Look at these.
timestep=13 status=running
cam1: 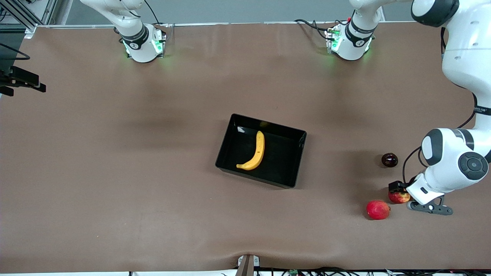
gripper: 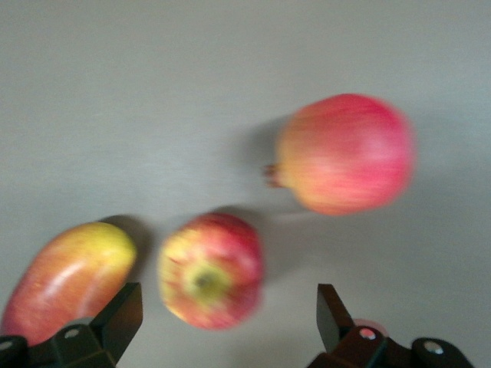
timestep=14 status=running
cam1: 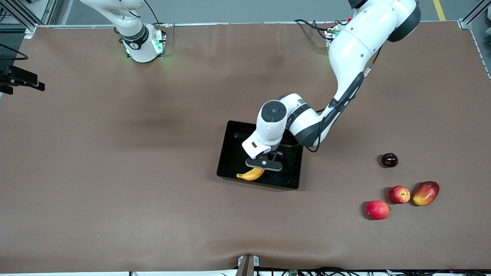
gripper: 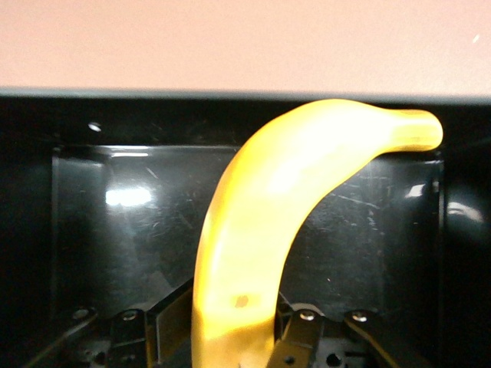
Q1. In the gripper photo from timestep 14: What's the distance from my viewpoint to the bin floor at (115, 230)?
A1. 224 millimetres

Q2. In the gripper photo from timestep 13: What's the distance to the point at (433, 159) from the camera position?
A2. 219 millimetres

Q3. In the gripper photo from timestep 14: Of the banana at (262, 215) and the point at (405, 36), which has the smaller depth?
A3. The banana at (262, 215)

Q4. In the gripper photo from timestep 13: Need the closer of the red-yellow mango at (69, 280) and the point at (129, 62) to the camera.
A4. The red-yellow mango at (69, 280)

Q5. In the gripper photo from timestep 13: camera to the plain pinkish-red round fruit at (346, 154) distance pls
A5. 152 millimetres

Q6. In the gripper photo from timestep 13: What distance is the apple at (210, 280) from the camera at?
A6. 172 millimetres

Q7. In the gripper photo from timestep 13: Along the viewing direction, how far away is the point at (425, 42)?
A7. 212 millimetres

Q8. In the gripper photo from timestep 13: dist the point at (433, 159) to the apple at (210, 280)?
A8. 182 millimetres

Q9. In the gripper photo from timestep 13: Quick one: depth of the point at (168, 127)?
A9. 231 millimetres

